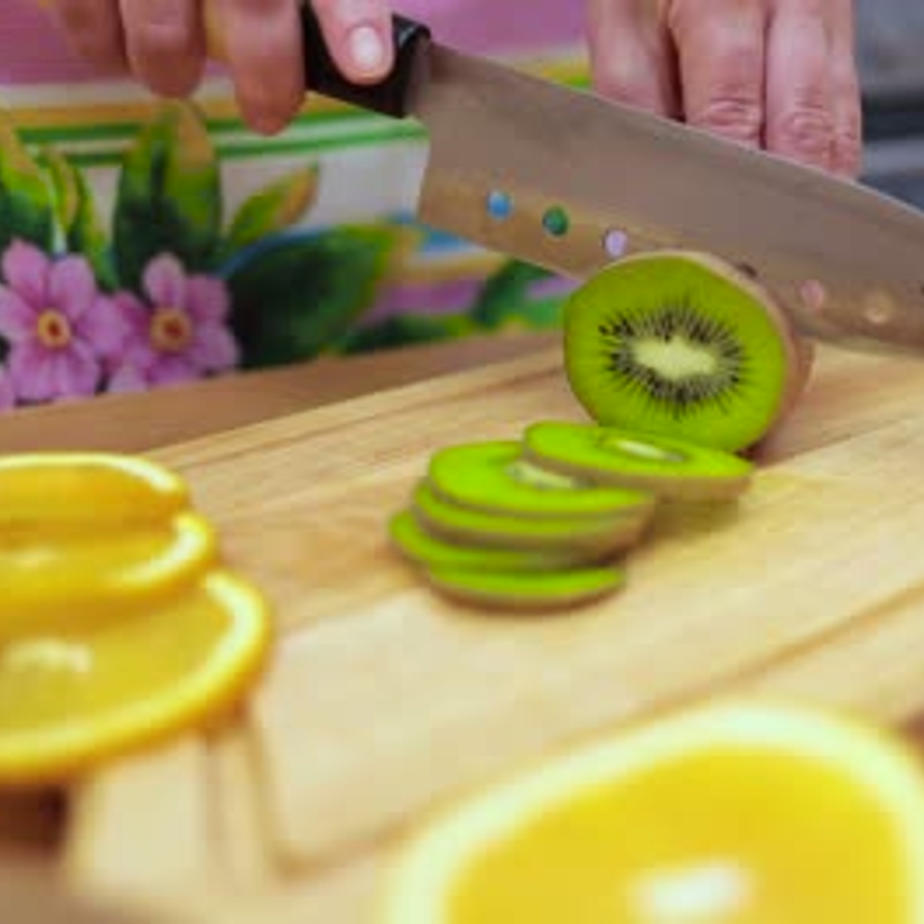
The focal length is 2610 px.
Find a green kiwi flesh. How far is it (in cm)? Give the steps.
Location: (638, 460)
Endpoints: (526, 439), (750, 477)
Size in the image = √((750 - 526)² + (477 - 439)²) = 227 px
Physical size ≈ 4.5 cm
Distance = focal length · physical size / size in the image = 2610 · 4.5 / 227 = 51.7 cm
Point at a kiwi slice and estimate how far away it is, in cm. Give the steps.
Location: (680, 351)
Endpoints: (565, 313), (796, 386)
Size in the image = √((796 - 565)² + (386 - 313)²) = 242 px
Physical size ≈ 5.2 cm
Distance = focal length · physical size / size in the image = 2610 · 5.2 / 242 = 56.1 cm
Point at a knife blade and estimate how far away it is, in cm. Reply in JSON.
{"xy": [680, 197], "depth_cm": 56.6}
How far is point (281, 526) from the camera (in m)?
0.515
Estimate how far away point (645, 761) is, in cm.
39.5
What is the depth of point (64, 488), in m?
0.487
